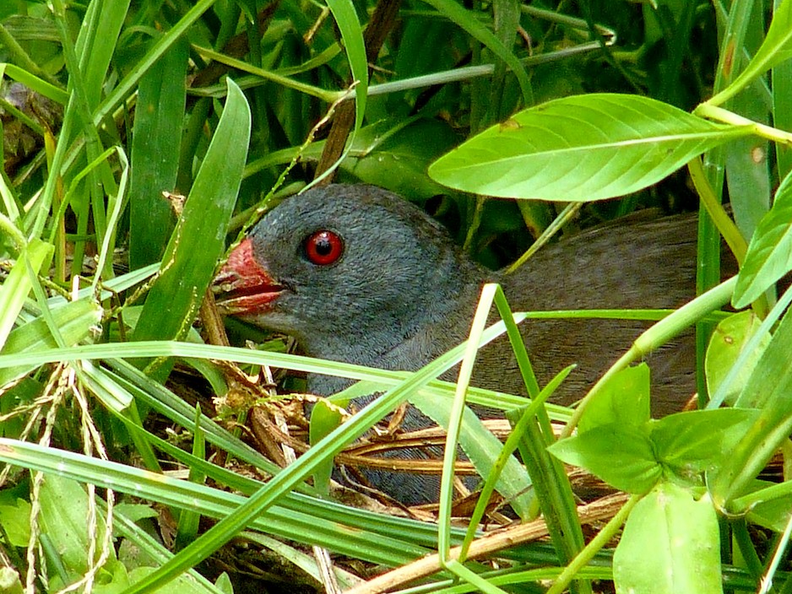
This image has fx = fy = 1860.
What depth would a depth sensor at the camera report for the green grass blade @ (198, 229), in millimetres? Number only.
313

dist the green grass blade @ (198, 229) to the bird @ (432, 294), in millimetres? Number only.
79

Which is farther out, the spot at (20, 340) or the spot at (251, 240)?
spot at (251, 240)

